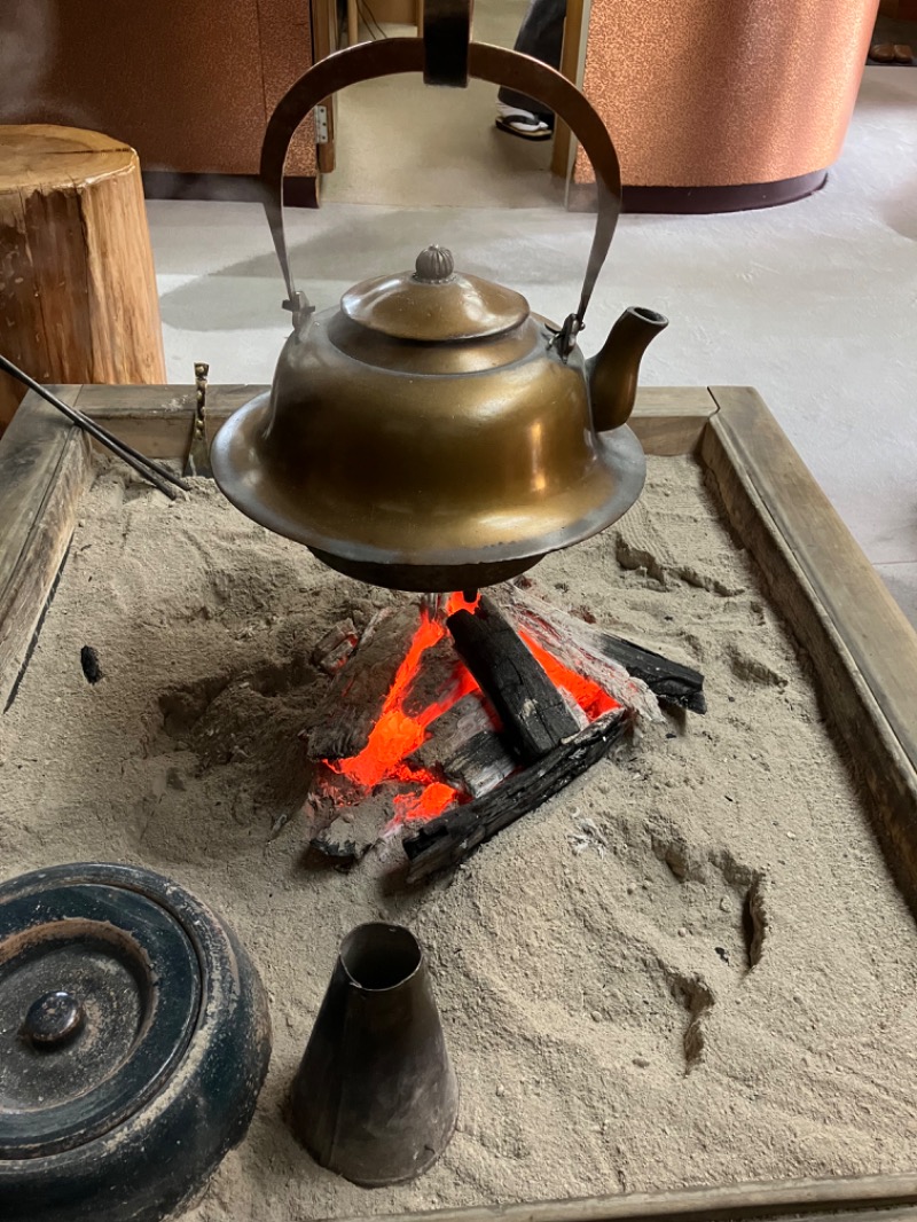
foreground pick, the burning log @ column 510, row 799 vs the kettle arched handle @ column 478, row 70: The kettle arched handle.
point-to-point distance the kettle lid @ column 435, row 302–the metal funnel @ column 376, row 1065: 20.3 inches.
spatial distance the surface at column 179, row 970 to the burning log @ column 510, row 799: 12.1 inches.
the kettle lid @ column 435, row 302 camera range: 42.8 inches.
the metal funnel @ column 376, row 1065 depth (from camera): 38.9 inches.
